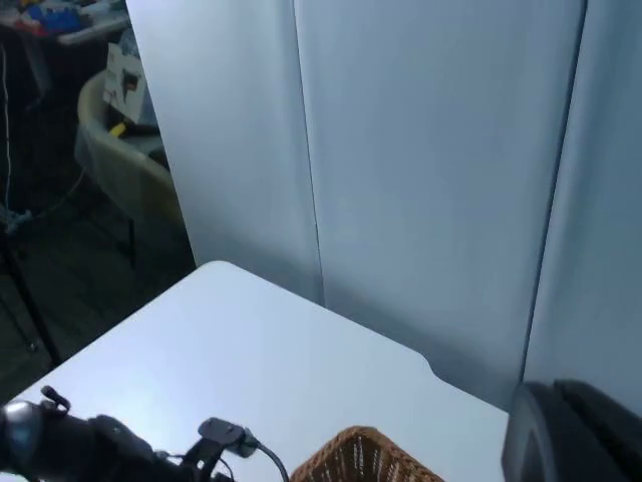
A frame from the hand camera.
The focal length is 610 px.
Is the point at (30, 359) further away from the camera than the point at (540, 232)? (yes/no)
yes

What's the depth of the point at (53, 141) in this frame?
The depth is 319.3 centimetres.

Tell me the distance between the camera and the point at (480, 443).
Around 85.4 centimetres.

